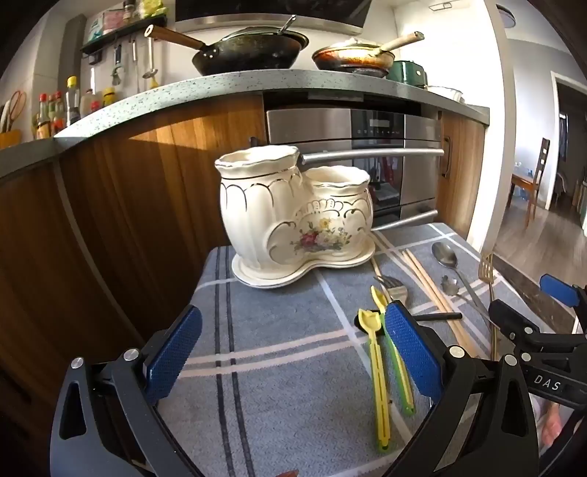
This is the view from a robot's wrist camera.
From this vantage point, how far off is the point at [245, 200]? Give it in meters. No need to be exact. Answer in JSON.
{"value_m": 0.20}

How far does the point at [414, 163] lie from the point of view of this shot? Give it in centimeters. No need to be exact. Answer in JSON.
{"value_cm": 59}

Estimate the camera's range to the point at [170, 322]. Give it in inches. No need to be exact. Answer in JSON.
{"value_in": 21}

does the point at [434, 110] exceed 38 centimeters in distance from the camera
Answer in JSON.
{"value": true}

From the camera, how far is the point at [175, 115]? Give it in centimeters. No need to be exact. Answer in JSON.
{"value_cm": 33}

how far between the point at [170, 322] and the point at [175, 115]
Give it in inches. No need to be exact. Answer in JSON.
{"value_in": 20}

